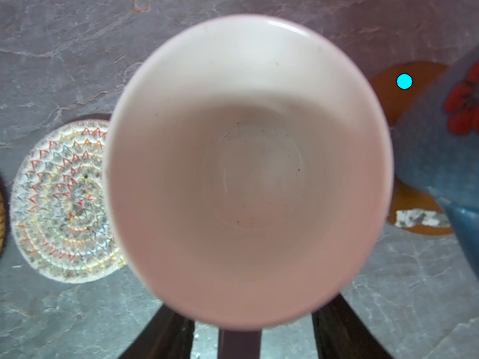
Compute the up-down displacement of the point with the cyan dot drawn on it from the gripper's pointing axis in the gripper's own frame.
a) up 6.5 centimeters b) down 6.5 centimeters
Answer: a
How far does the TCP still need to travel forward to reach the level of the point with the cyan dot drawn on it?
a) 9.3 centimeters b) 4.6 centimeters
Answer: a
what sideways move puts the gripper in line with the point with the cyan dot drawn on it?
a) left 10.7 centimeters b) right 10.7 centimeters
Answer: b
